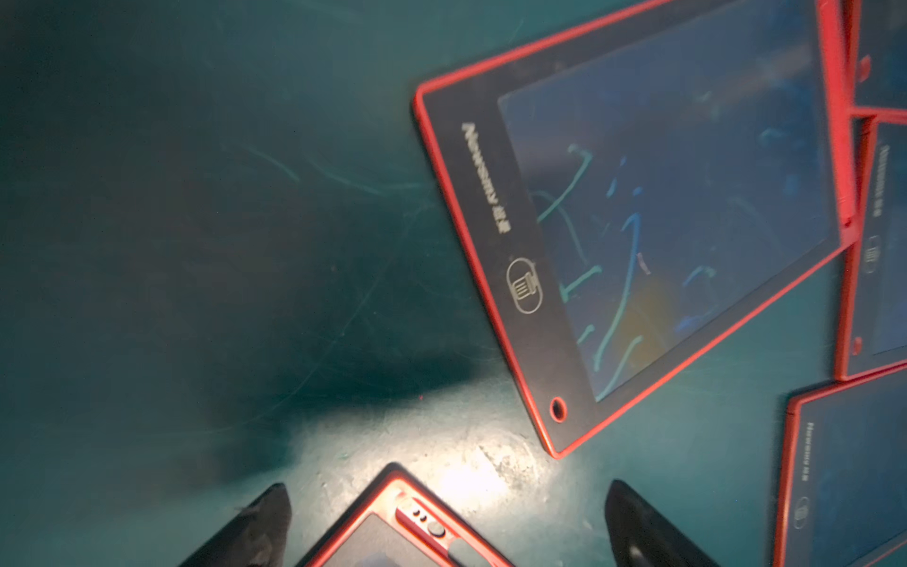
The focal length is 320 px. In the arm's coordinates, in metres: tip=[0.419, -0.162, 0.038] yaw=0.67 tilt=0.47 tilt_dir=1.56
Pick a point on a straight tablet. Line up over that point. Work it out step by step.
Straight tablet: at (640, 166)
Where the gripper would land: (427, 439)
Offset right in the picture: about 0.092 m
Offset up in the picture: about 0.099 m
Picture right, in the arm's axes = (cos(yaw), sin(yaw)) = (cos(0.67), sin(0.67)) = (0.784, 0.621)
Picture up, in the arm's axes = (-sin(yaw), cos(yaw)) = (-0.621, 0.784)
Move = offset right * picture right + offset up * picture up = 0.092 * (0.784, 0.621) + 0.099 * (-0.621, 0.784) = (0.011, 0.135) m
Goal = tip + move = (0.419, -0.162) + (0.011, 0.135) = (0.430, -0.027) m
Distance to move = sqrt(0.011^2 + 0.135^2) = 0.135 m
Lined up before moving (within 0.02 m)? 0.135 >= 0.02, so no
